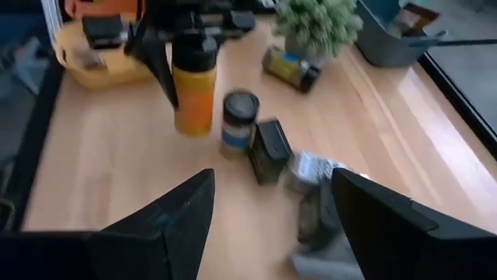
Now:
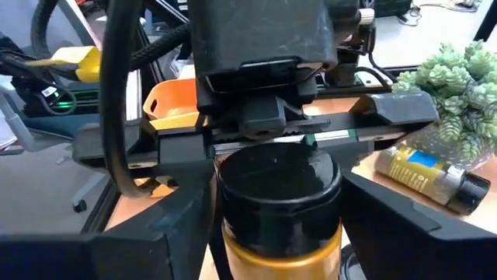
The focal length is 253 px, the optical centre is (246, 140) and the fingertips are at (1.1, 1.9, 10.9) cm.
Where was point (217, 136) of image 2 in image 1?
[160, 29]
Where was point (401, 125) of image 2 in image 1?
[242, 28]
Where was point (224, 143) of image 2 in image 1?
[165, 32]
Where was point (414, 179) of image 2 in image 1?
[283, 71]
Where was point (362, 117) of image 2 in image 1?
[225, 23]
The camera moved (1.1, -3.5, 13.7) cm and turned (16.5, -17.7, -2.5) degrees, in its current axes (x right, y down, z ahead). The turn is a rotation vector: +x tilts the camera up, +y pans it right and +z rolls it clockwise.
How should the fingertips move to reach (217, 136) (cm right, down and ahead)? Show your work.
In image 1: (160, 29)
Lens distortion: too large to triangulate
Estimated depth ≈ 12.8 cm
Right of the camera = (x - centre x) × depth / focal length = (217 - 246) × 12.8 / 253 = -1.5 cm
Down from the camera = (y - centre y) × depth / focal length = (136 - 140) × 12.8 / 253 = -0.2 cm
Offset = (right, down, depth) - fingertips = (-1.5, -0.2, 12.8) - (1.1, 1.9, 10.9) = (-2.6, -2.1, 1.9) cm
Is that point where the fingertips would close? no
